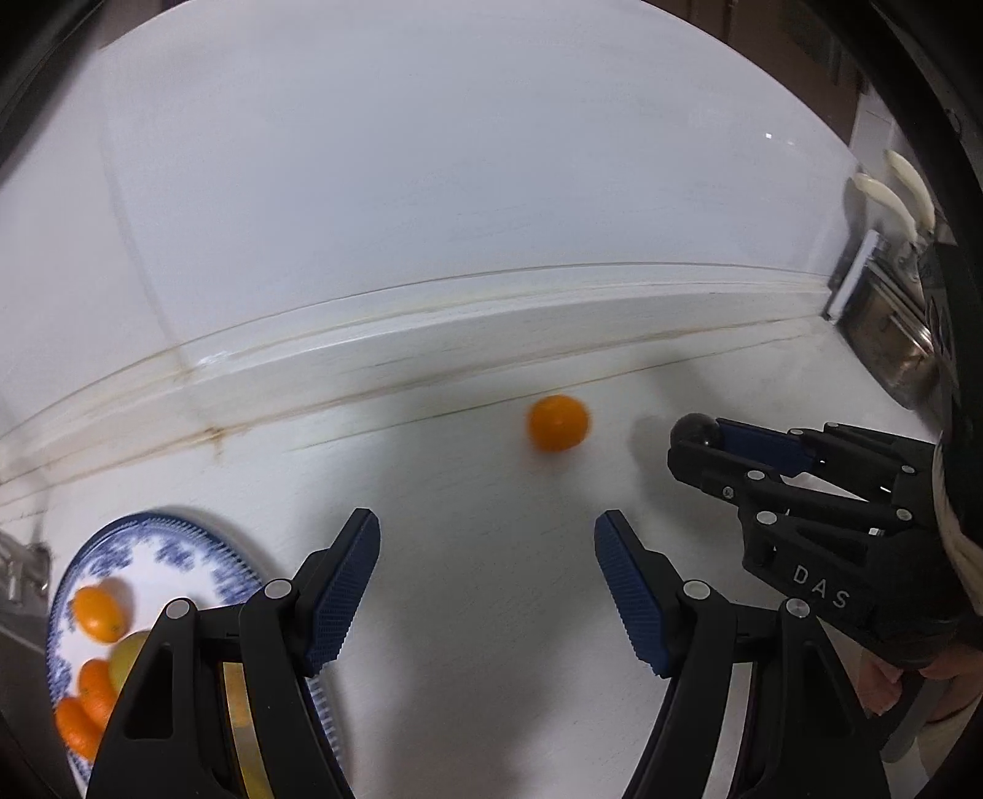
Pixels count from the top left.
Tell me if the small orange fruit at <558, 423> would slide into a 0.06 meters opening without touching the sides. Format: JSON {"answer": true}
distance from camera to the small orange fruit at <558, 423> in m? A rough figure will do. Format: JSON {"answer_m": 0.19}
